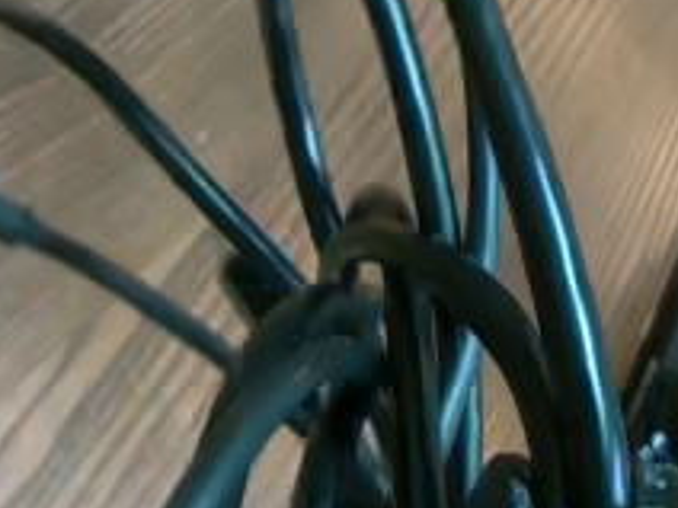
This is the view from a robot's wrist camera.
Report the depth value at the point at (670, 113).
(1) 100.0 centimetres
(2) 62.6 centimetres
-> (2) 62.6 centimetres
The point at (590, 62) nearer to the lens than the point at (148, 148)?
(1) Yes
(2) No
-> (2) No
Next: depth of the point at (542, 36) minus depth of the point at (183, 452).
(1) 19.8 centimetres
(2) 31.9 centimetres
(3) 51.5 centimetres
(4) 12.3 centimetres
-> (1) 19.8 centimetres
Which is farther from the spot the photo was taken from, the point at (596, 212) or the point at (650, 68)?
(1) the point at (650, 68)
(2) the point at (596, 212)
-> (1) the point at (650, 68)
How far apart are the point at (542, 36) and the point at (650, 68) in real space, point to point?
(1) 70.7 centimetres
(2) 9.9 centimetres
(3) 19.1 centimetres
(4) 36.7 centimetres
-> (2) 9.9 centimetres
What is the Euclidean distance between the point at (670, 113) and the point at (596, 212)?
(1) 12.3 centimetres
(2) 6.4 centimetres
-> (1) 12.3 centimetres
Kindly provide the distance between the point at (148, 148) and the point at (590, 62).
(1) 63.8 centimetres
(2) 29.9 centimetres
-> (2) 29.9 centimetres
